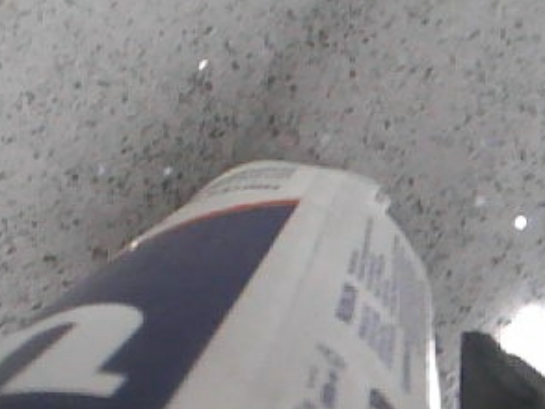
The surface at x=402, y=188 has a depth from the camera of 28 cm.
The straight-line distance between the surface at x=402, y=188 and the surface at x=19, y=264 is 12 cm.
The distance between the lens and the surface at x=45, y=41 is 29 cm.
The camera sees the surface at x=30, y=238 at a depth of 29 cm.
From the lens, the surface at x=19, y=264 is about 28 cm away.
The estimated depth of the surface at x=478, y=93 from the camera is 28 cm.
